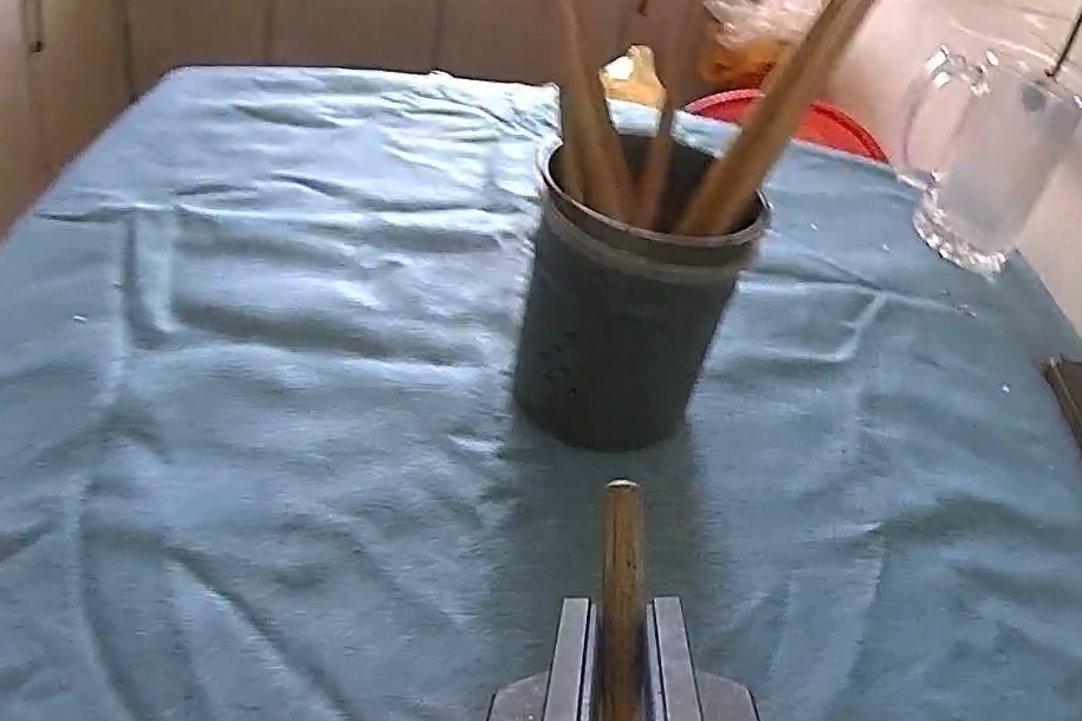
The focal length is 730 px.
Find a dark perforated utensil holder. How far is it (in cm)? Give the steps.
Location: (624, 307)
Edge pixels: (528, 287), (716, 333)
Apparent size = sqrt((716 - 528)^2 + (333 - 287)^2) = 194 px
Physical size ≈ 6.9 cm
Distance = focal length * physical size / apparent size = 730 * 6.9 / 194 = 26.0 cm
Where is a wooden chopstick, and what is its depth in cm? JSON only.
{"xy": [624, 570], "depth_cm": 13.2}
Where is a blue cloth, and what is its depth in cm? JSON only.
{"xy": [203, 517], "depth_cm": 22.6}
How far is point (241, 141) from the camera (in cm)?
39.7
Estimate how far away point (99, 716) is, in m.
0.169
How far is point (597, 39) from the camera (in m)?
1.318
